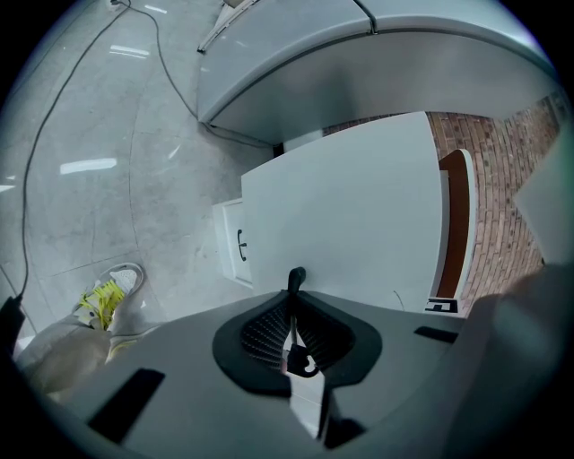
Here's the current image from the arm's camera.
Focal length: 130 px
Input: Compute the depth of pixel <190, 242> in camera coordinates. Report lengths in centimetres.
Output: roughly 42.3 cm
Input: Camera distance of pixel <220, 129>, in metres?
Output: roughly 0.496 m
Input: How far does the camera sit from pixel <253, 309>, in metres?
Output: roughly 0.074 m
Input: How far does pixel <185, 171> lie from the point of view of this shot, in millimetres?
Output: roughly 400 mm
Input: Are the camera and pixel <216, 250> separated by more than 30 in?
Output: no
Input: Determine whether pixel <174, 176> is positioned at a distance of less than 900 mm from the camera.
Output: yes
